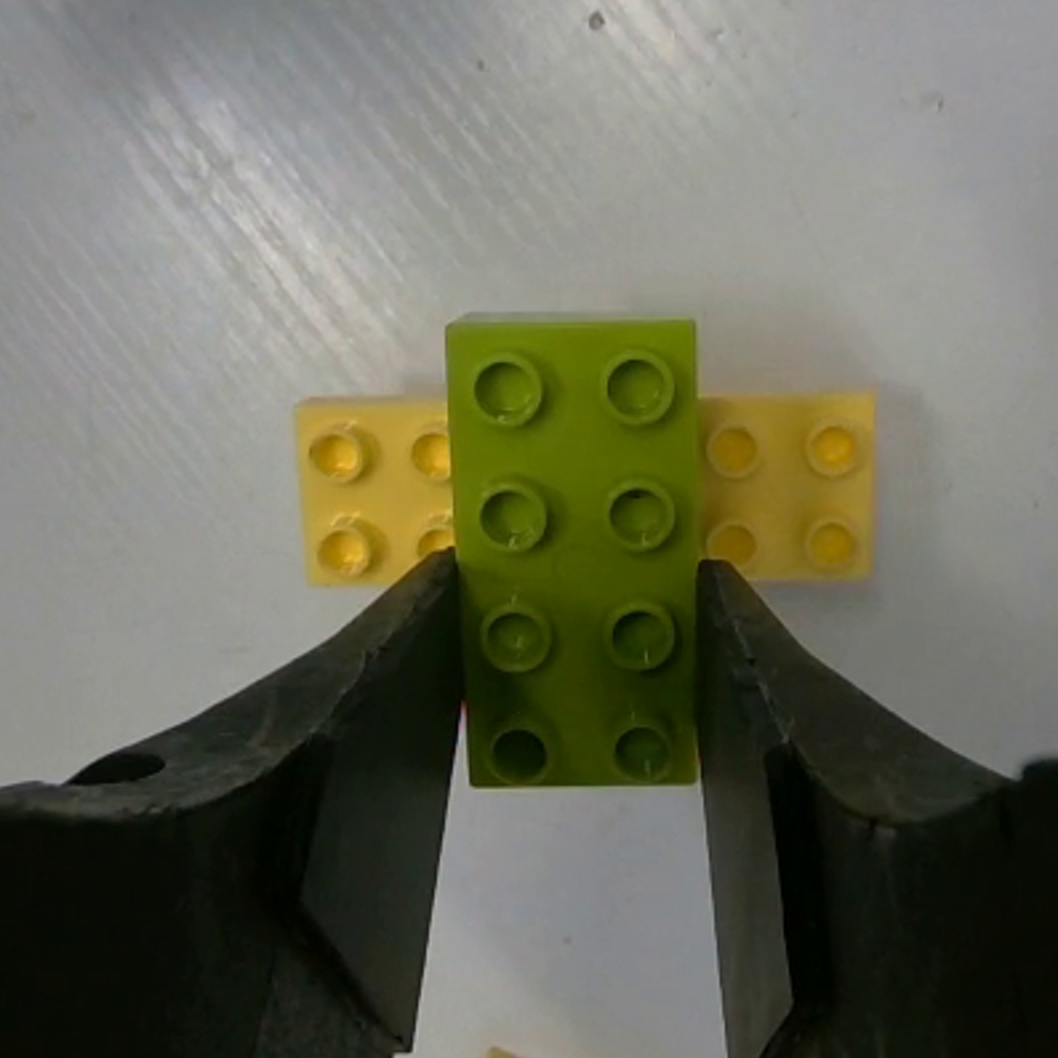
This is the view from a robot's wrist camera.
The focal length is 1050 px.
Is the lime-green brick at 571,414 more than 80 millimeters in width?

No

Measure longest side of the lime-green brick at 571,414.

About 64 millimeters

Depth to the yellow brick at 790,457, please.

About 166 millimeters

